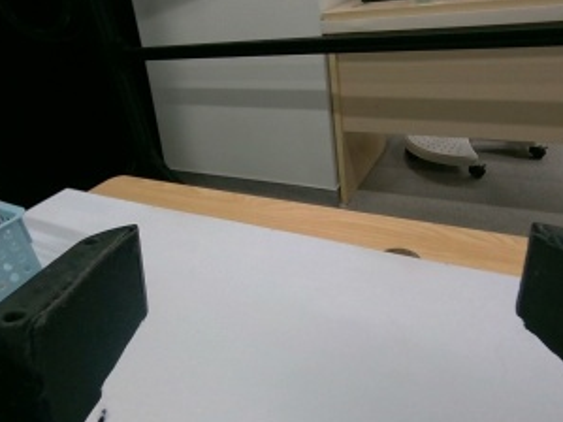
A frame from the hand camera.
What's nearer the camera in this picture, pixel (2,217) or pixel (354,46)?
pixel (2,217)
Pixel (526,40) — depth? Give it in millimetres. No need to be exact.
835 mm
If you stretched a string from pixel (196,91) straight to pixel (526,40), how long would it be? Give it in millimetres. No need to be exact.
1226 mm
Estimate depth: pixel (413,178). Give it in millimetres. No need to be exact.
1771 mm
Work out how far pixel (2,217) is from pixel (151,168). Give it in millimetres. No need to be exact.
1187 mm
